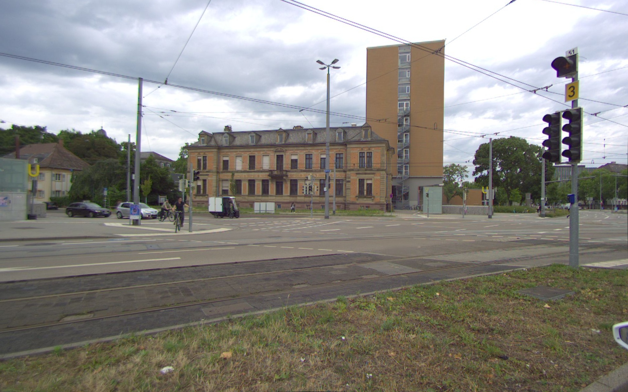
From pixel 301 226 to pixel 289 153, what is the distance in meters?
37.0

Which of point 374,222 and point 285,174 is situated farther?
point 285,174

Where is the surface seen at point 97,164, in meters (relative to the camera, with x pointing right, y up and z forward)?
(-41.00, 6.02, 60.30)

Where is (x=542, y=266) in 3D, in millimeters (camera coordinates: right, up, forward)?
(5060, -1468, 7193)

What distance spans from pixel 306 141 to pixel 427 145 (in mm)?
35096

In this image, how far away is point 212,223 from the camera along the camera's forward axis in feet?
71.1

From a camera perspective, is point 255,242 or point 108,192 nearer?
point 255,242

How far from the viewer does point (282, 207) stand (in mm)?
49896

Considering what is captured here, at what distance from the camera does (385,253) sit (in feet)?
30.5

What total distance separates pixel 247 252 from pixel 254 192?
48143 mm

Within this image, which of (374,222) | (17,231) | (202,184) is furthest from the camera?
(202,184)

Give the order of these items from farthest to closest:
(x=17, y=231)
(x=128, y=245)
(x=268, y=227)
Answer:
(x=268, y=227), (x=17, y=231), (x=128, y=245)

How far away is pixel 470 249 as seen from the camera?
10535mm

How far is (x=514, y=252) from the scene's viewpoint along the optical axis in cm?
996

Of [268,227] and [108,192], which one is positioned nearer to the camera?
[268,227]

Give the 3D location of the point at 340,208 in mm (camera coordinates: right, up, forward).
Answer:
(3479, -1500, 47216)

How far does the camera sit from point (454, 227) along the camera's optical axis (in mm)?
19448

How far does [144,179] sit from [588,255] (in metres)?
53.2

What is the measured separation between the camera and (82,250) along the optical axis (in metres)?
9.42

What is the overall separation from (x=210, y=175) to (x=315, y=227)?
43868 millimetres

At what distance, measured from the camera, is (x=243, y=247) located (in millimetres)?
10306

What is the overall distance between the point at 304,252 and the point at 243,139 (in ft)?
170

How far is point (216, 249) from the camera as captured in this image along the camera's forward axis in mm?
9757
